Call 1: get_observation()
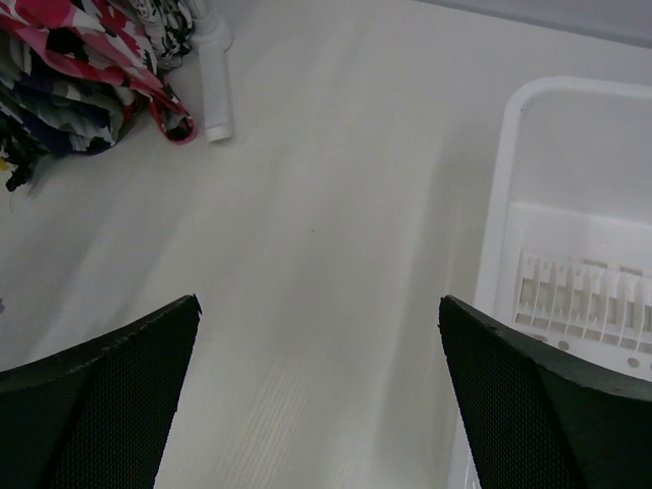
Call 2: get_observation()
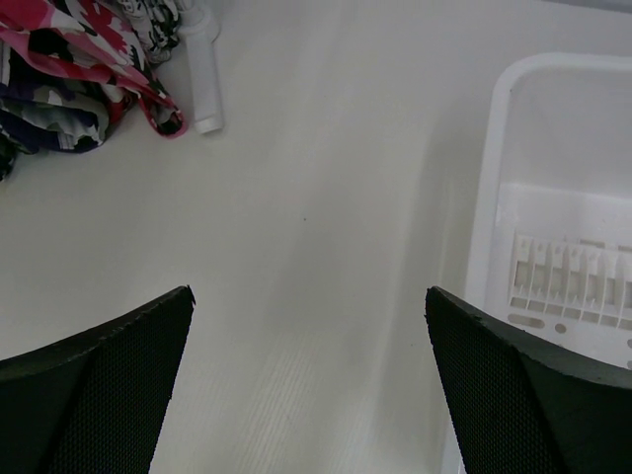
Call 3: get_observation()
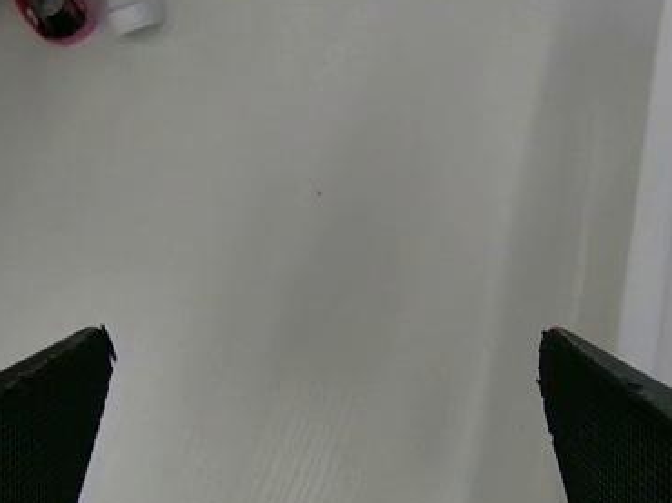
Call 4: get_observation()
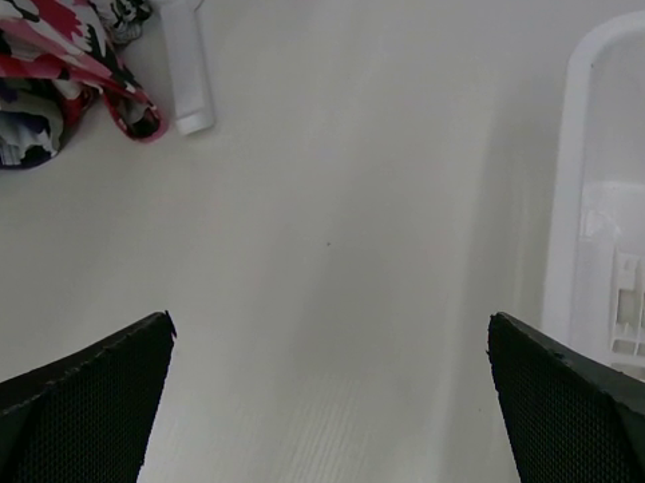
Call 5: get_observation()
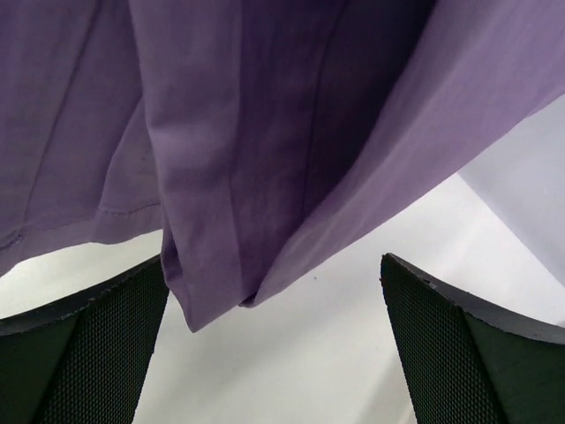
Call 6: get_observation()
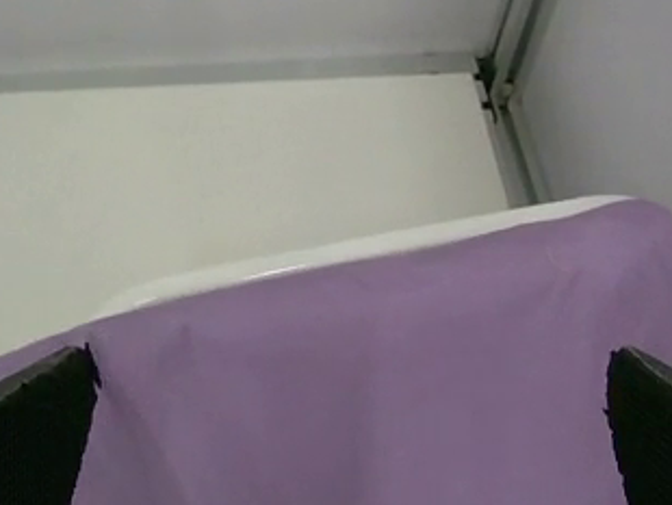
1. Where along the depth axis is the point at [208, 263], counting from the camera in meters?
0.548
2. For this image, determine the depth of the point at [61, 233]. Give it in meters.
0.552
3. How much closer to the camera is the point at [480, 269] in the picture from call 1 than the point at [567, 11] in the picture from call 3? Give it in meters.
0.183
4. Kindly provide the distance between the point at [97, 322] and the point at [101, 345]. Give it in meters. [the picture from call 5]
0.007
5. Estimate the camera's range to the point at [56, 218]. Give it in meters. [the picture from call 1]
0.475
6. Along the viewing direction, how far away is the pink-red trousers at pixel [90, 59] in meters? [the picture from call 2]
0.376
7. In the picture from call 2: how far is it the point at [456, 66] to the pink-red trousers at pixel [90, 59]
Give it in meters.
0.406
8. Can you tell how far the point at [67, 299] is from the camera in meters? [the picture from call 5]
0.096
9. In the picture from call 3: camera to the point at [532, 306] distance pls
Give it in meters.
0.378
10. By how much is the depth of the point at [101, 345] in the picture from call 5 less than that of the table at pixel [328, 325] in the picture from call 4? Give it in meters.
0.313
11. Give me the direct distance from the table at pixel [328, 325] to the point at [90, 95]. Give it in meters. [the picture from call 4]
0.319
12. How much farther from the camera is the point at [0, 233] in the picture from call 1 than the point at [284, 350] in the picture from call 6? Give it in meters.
0.196
